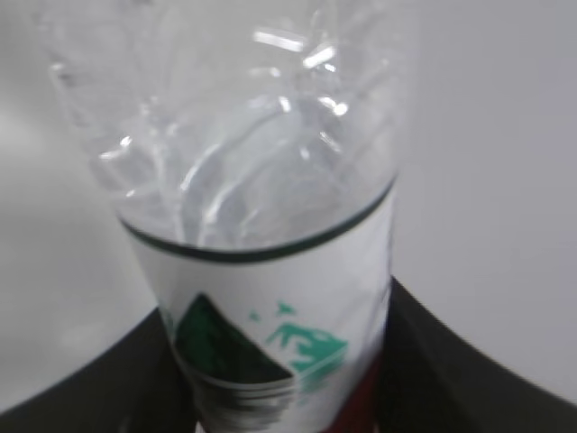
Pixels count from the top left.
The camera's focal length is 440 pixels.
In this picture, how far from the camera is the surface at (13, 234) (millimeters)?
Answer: Roughly 222mm.
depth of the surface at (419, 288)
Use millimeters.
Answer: Roughly 318mm.
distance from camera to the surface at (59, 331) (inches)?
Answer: Roughly 10in.
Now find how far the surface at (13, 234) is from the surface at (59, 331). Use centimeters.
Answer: Roughly 6cm.
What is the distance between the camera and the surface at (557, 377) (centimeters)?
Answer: Roughly 28cm.
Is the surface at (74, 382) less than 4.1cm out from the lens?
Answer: No.
